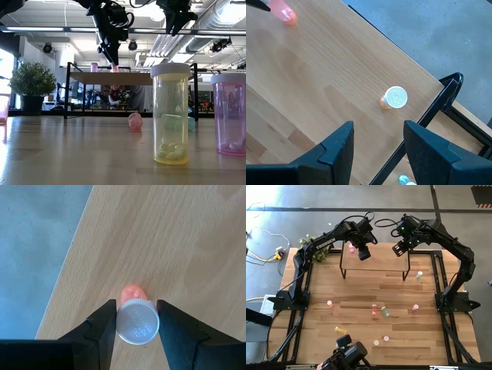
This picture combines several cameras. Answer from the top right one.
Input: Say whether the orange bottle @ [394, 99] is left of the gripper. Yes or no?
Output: No.
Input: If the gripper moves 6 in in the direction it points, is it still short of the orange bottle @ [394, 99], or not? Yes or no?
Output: No.
